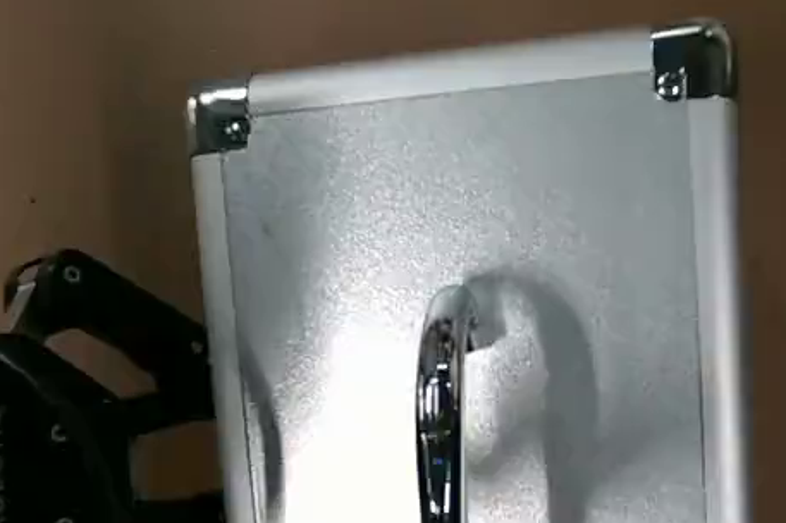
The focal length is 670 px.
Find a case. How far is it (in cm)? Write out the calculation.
Location: (556, 176)
Edges: (218, 414), (740, 361)
Apparent size = sqrt((740 - 218)**2 + (414 - 361)**2) = 525 px
True size ~ 14.8 cm
Depth = focal length * true size / apparent size = 670 * 14.8 / 525 = 18.9 cm
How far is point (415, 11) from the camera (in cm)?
33.5
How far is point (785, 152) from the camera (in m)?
0.314
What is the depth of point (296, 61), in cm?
34.6
